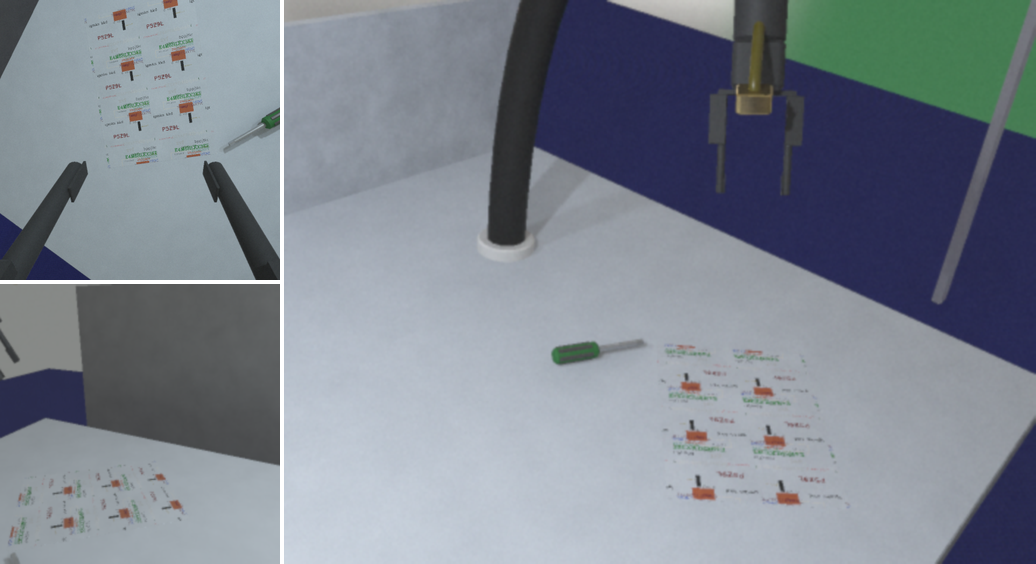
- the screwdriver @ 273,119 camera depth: 30.7 centimeters
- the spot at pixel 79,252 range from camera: 41.1 centimeters
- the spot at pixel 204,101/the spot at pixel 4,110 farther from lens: the spot at pixel 4,110
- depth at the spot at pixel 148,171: 37.5 centimeters
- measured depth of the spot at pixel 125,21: 36.9 centimeters
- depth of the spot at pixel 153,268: 38.2 centimeters
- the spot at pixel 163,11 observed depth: 35.5 centimeters
